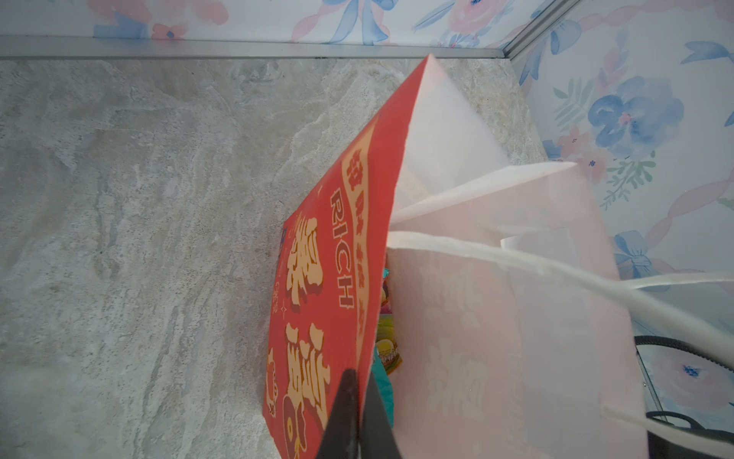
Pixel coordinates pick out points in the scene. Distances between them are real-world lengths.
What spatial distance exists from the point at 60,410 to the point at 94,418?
0.03m

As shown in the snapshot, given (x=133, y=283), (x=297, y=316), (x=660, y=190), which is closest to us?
(x=297, y=316)

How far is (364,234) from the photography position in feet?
0.30

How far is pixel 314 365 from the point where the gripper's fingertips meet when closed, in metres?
0.04

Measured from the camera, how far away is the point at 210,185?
0.30 meters

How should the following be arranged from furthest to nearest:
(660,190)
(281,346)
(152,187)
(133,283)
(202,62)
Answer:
1. (660,190)
2. (202,62)
3. (152,187)
4. (133,283)
5. (281,346)

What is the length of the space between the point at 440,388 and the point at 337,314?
198mm

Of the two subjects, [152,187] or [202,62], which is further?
[202,62]

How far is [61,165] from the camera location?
0.25 m

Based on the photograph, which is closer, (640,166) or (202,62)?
(202,62)

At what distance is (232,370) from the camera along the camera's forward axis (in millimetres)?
277

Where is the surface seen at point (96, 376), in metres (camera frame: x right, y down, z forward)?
(-0.240, 0.120, 0.232)

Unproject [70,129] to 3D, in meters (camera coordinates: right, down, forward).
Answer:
(-0.292, -0.099, 0.257)

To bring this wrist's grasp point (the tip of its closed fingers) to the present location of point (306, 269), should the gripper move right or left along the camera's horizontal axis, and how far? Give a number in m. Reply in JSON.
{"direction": "left", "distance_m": 0.032}

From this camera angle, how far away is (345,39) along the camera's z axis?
0.44 m

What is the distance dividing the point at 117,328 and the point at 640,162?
910 millimetres

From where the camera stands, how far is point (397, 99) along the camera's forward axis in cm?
10.0

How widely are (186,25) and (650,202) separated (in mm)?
878

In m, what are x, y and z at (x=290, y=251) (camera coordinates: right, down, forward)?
(-0.057, 0.013, 0.206)

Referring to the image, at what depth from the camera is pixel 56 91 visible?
0.26 meters

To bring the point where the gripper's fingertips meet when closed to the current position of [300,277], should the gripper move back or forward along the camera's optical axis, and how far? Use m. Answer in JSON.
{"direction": "forward", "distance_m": 0.070}

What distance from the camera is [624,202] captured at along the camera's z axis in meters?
0.58

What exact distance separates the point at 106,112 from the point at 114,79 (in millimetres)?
39

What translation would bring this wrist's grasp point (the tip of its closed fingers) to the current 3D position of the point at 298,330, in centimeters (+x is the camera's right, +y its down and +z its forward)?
(-3.8, 0.4, 6.4)

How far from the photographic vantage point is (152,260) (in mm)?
266

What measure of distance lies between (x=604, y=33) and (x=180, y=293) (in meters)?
0.89

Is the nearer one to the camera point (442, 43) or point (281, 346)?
point (281, 346)
